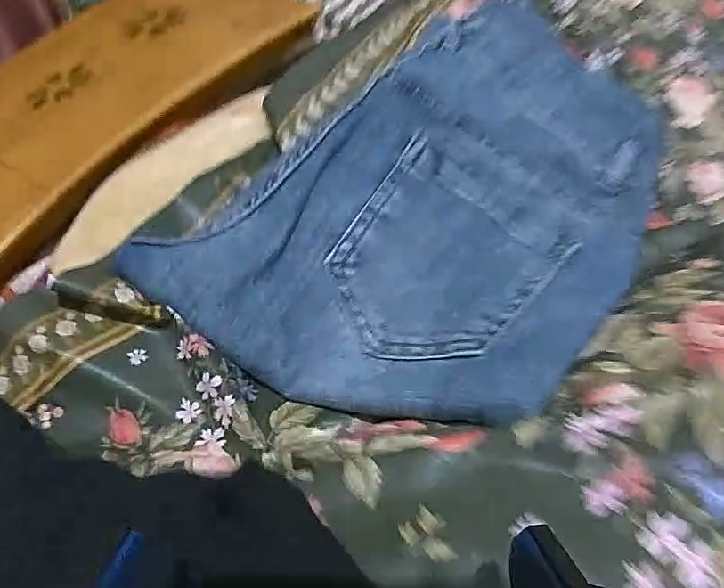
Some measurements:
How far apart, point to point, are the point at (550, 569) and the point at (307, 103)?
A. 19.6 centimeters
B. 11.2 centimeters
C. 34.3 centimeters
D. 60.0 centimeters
C. 34.3 centimeters
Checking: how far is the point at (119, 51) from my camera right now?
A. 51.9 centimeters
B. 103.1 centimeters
A. 51.9 centimeters
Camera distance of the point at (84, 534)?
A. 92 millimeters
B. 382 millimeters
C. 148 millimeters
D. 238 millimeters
C. 148 millimeters
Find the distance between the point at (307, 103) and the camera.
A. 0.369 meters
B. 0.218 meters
A. 0.369 meters
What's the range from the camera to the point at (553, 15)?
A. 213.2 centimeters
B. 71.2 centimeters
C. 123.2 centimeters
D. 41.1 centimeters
D. 41.1 centimeters
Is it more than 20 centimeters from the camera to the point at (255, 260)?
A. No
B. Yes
B. Yes
